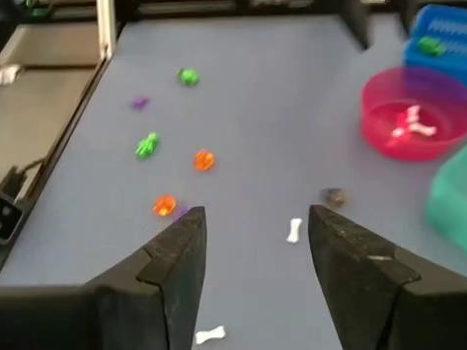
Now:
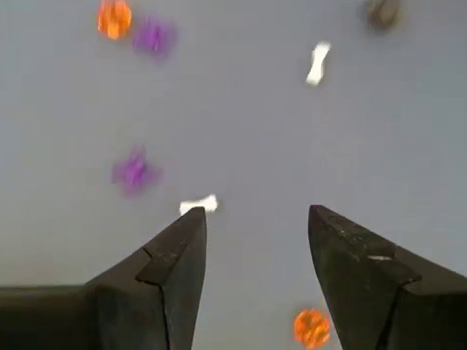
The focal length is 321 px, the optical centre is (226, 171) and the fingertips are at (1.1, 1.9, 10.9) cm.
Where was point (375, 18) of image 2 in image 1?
[329, 199]
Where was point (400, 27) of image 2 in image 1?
[348, 205]
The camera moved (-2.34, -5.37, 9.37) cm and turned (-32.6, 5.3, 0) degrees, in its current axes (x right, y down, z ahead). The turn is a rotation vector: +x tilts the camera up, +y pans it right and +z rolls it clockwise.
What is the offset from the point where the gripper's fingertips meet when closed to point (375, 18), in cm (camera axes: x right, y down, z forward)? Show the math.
In image 1: (329, 199)
Lens distortion: small
Corrected for the turn = (329, 199) rotated by (32.6, -5.3, 0) degrees = (307, 5)
Shift in x = 307 - 375 = -68 px
Pixels from centre = 307 - 226 = 81 px
Depth = (focal length * move right - pixels from centre * move ahead) / shift = (321 * (-2.34) - 81 * 9.37) / (-68) = (-751.14 - 758.97) / (-68) = -1510.11 / (-68) = 22.2 cm
Right of the camera ~ 10.5 cm
Down from the camera ~ -10.7 cm
From the fingertips = (right, down, depth) - fingertips = (10.5, -10.7, 22.2) - (1.1, 1.9, 10.9) = (9.4, -12.6, 11.3) cm
Would the fingertips close on that exact spot? no
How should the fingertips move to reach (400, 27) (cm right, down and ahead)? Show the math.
In image 1: (348, 205)
Lens distortion: small
Corrected for the turn = (348, 205) rotated by (32.6, -5.3, 0) degrees = (326, 13)
Shift in x = 326 - 400 = -74 px
Pixels from centre = 326 - 226 = 100 px
Depth = (focal length * move right - pixels from centre * move ahead) / shift = (321 * (-2.34) - 100 * 9.37) / (-74) = (-751.14 - 937) / (-74) = -1688.14 / (-74) = 22.8 cm
Right of the camera ~ 12.5 cm
Down from the camera ~ -10.4 cm
From the fingertips = (right, down, depth) - fingertips = (12.5, -10.4, 22.8) - (1.1, 1.9, 10.9) = (11.4, -12.3, 11.9) cm
Would the fingertips close on that exact spot? no
